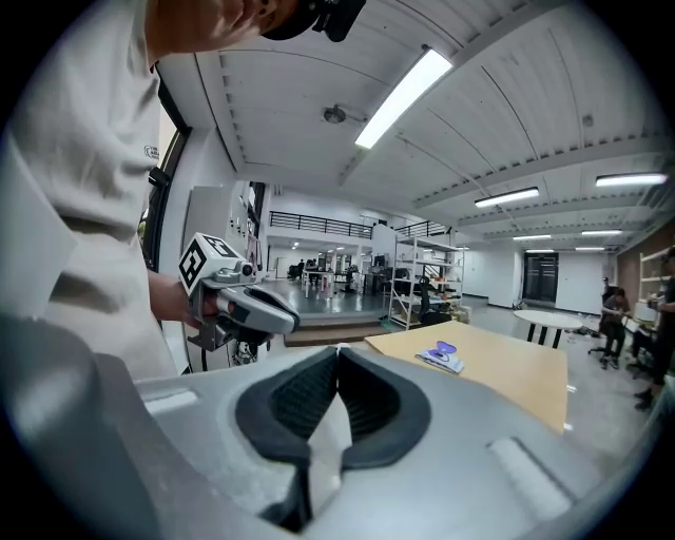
**Question:** Which is at less depth: the spot at 326,138 or the spot at 280,175?
**Answer:** The spot at 326,138.

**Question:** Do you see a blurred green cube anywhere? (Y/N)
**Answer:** N.

